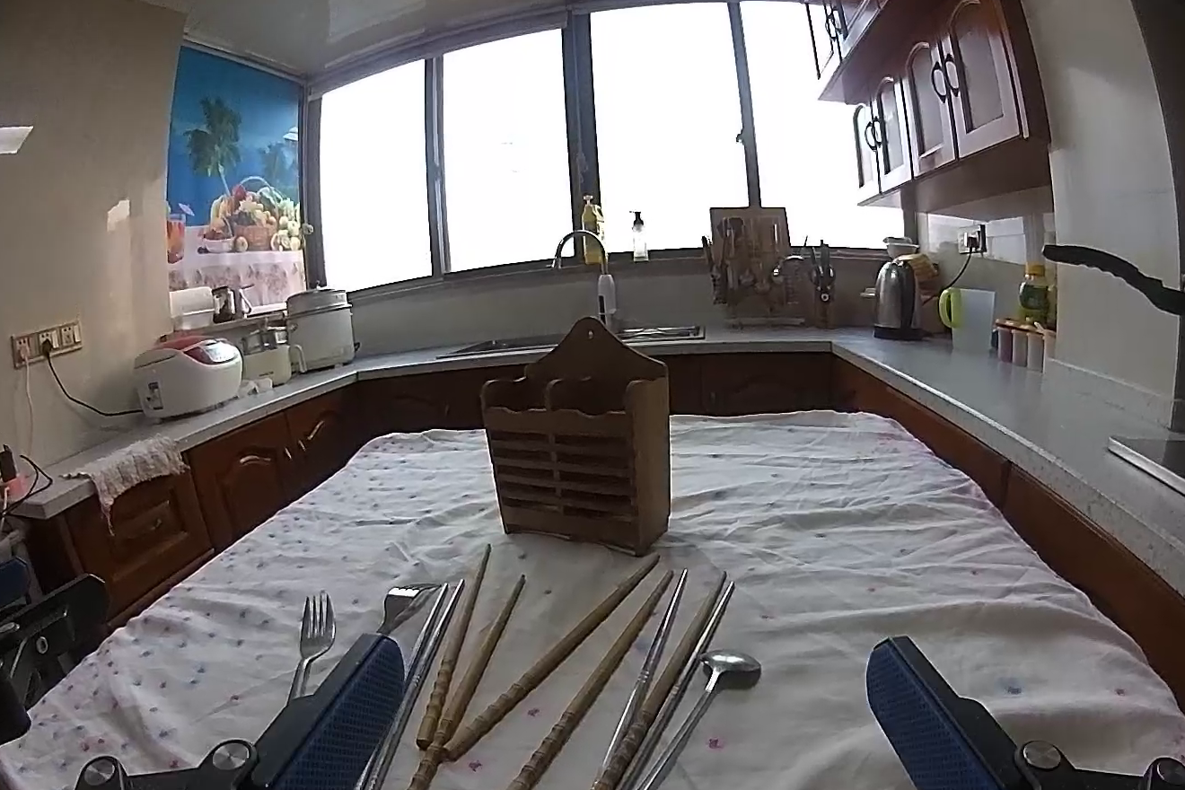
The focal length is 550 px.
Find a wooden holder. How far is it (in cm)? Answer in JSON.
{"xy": [579, 446], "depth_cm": 44.2}
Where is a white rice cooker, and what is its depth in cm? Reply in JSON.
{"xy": [320, 316], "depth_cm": 173.9}
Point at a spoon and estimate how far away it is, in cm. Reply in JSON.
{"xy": [729, 669], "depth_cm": 29.5}
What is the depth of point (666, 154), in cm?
195.6
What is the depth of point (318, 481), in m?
1.402
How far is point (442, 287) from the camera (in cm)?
210.0
